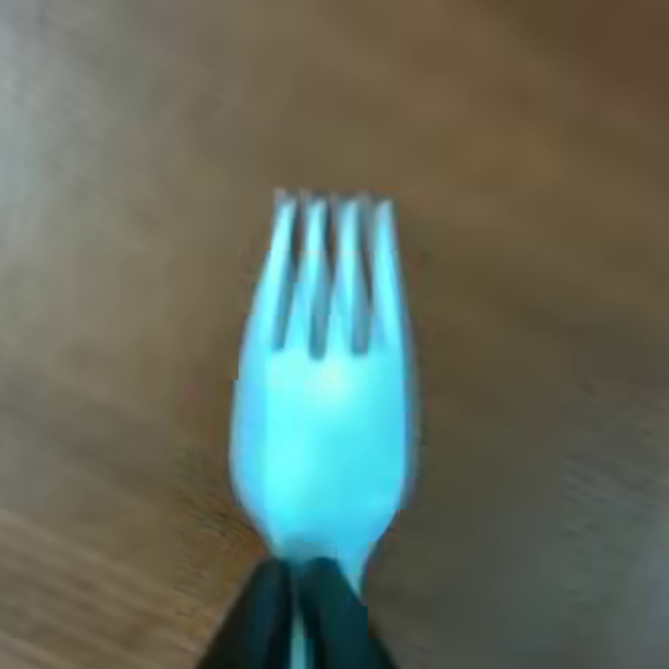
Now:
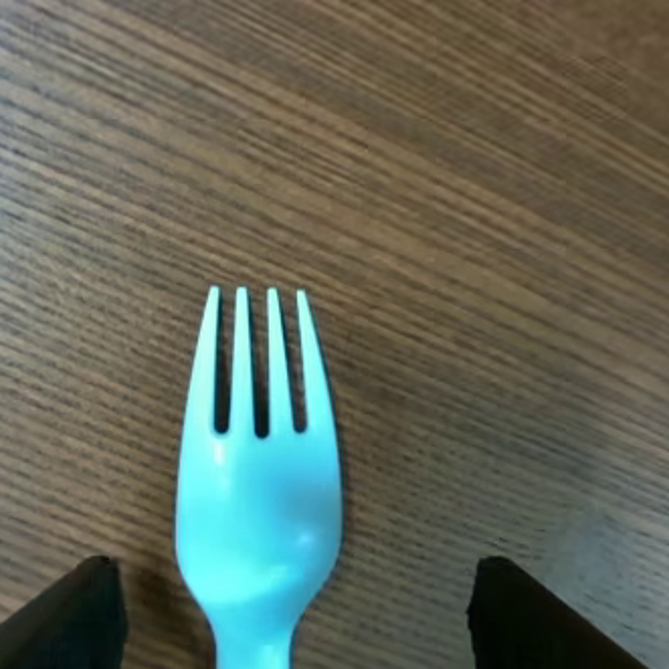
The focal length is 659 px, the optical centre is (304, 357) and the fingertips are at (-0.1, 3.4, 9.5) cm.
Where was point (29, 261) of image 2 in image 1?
[161, 156]
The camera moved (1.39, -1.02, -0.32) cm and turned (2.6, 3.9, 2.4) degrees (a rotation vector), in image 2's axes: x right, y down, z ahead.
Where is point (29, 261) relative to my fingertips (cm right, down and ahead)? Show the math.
Match in image 1: (161, 156)
Lens distortion: small
Corrected for the turn = (161, 156) rotated by (-2.6, -3.9, -2.4) degrees = (108, 192)
Shift in x = 108 − 29 = 79 px
Pixels from centre = 108 − 304 = -196 px
Depth = (focal length × move right − pixels from centre × move ahead) / shift = (659 × 1.39 − (-196) × (-0.32)) / 79 = (916.01 − 62.72) / 79 = 853.29 / 79 = 10.8 cm
Right of the camera = (x − centre x) × depth / focal length = (29 − 304) × 10.8 / 659 = -4.5 cm
Down from the camera = (y − centre y) × depth / focal length = (261 − 357) × 10.8 / 659 = -1.6 cm
Offset = (right, down, depth) − fingertips = (-4.5, -1.6, 10.8) − (-0.1, 3.4, 9.5) = (-4.4, -5.0, 1.3) cm
Between the fingers? no
